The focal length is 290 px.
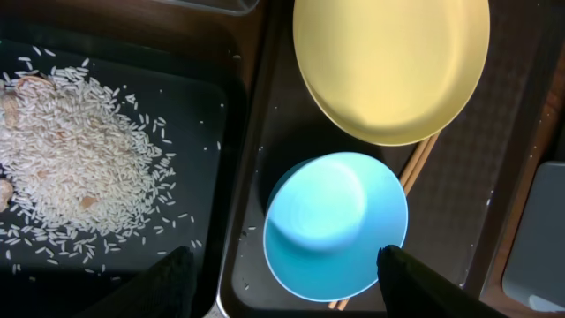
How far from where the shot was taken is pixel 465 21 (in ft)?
0.84

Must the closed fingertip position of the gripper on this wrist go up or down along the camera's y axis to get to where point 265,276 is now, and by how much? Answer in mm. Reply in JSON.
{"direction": "down", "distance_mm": 72}

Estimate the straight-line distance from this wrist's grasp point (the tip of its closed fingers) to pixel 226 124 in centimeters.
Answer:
15.1

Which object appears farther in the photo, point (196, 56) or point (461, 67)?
point (461, 67)

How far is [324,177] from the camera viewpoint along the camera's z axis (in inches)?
9.90

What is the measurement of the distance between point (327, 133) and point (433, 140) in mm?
113

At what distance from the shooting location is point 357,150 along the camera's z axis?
26.1 cm

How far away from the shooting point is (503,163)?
0.31m

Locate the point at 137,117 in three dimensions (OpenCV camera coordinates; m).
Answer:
(-0.108, -0.030, 0.208)

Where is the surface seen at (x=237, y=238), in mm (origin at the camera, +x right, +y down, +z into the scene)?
(-41, 68, 245)

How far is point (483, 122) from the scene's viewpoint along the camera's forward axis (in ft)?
0.97

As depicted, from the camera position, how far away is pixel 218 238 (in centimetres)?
23.3

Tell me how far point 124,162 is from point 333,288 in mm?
188

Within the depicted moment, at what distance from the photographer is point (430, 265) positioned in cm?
31.0

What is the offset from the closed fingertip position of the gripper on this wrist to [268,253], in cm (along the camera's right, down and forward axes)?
(-1.1, 3.6, 11.7)

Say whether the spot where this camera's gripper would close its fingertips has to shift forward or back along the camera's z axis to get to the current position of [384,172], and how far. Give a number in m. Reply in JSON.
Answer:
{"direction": "forward", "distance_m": 0.126}

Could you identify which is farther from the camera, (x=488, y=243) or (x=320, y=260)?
(x=488, y=243)

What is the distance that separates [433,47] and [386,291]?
247mm

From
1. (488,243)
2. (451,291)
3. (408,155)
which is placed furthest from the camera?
(488,243)

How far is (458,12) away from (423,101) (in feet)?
0.27

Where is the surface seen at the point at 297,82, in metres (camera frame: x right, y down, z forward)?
(0.010, -0.063, 0.235)

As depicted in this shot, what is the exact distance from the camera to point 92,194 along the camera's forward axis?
205mm

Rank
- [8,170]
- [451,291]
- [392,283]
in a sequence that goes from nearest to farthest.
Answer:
[451,291] → [392,283] → [8,170]

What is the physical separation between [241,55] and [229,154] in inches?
3.04

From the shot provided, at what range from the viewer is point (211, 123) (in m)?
0.22

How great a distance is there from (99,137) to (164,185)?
56mm

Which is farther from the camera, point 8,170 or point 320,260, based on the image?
point 320,260
